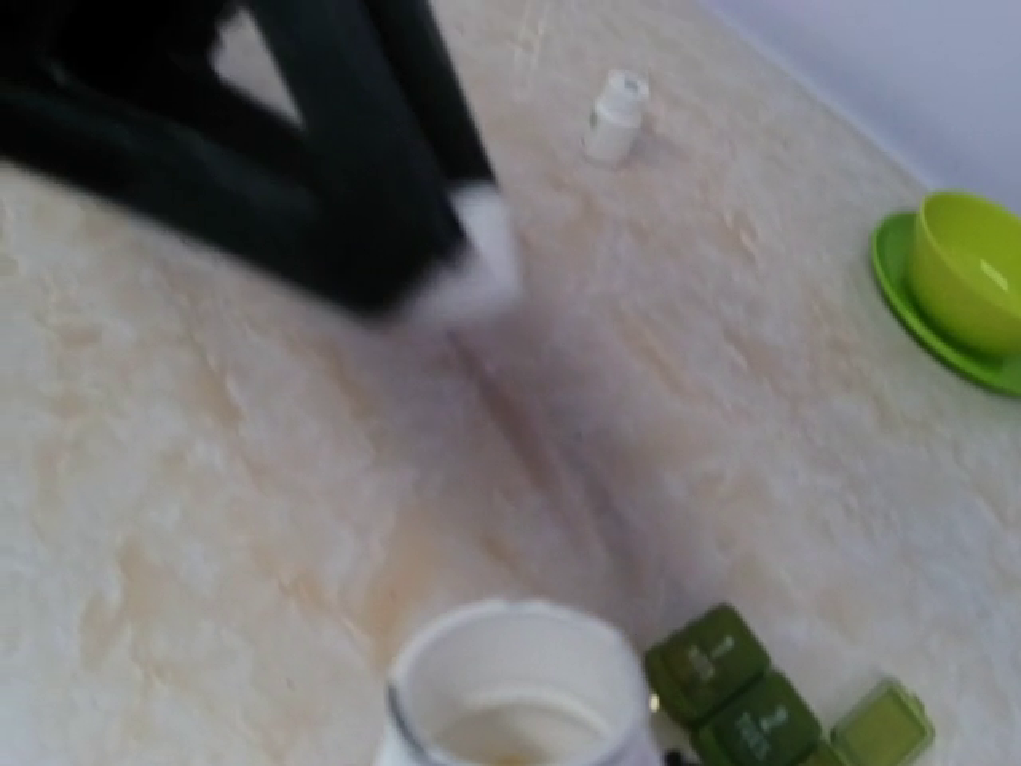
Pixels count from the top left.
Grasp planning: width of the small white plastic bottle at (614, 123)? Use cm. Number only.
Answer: 3.0
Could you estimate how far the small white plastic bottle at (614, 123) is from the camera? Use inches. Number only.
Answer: 17.9
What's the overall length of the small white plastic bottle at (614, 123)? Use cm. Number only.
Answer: 5.5
